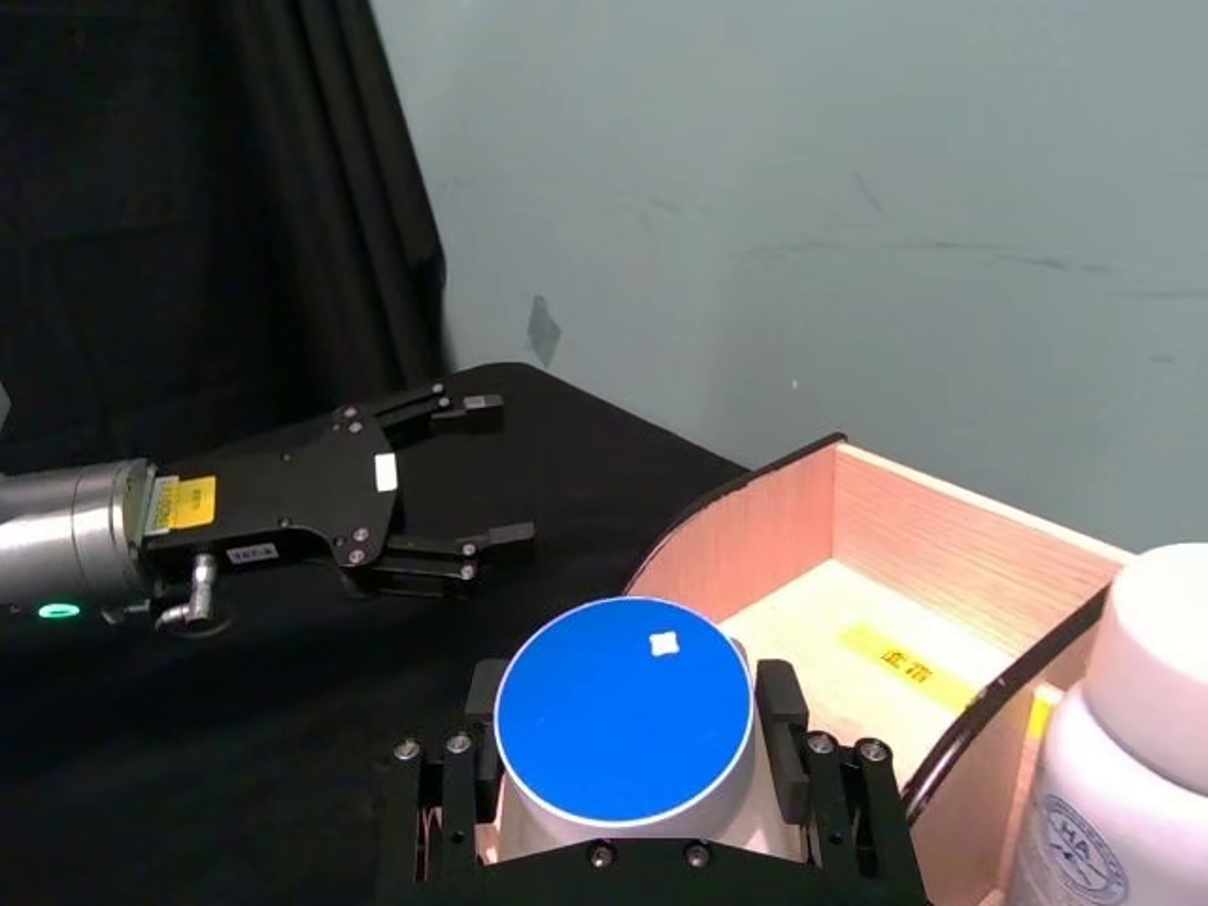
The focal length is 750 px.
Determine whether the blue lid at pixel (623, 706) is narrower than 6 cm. Yes
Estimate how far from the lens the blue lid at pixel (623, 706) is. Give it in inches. Approx. 5.3 in
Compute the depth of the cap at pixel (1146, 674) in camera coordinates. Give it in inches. Approx. 4.6 in
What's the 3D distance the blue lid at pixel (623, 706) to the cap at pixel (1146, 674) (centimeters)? Approx. 8.5 cm
